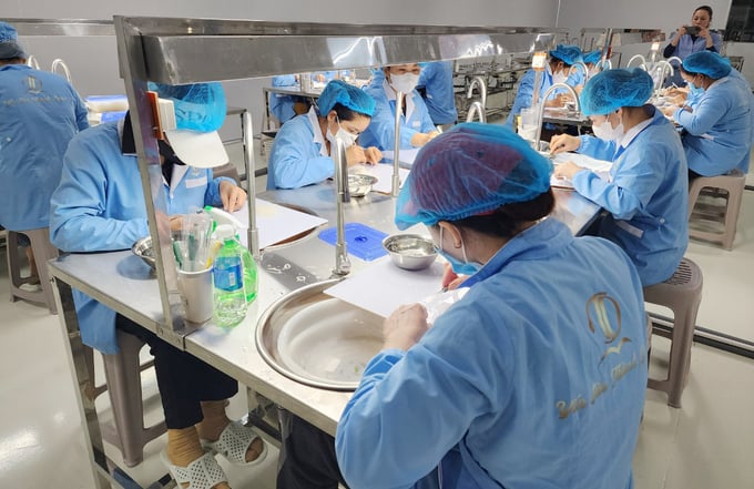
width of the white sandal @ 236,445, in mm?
119 mm, roughly.
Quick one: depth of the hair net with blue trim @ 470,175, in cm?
Roughly 114.3 cm.
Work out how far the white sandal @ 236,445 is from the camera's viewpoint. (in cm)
Roughly 200.6 cm from the viewpoint.
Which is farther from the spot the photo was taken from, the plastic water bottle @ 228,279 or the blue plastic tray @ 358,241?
It would be the blue plastic tray.
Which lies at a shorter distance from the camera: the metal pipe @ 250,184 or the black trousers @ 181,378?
I'd say the metal pipe.
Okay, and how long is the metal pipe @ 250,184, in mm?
Probably 337 mm.
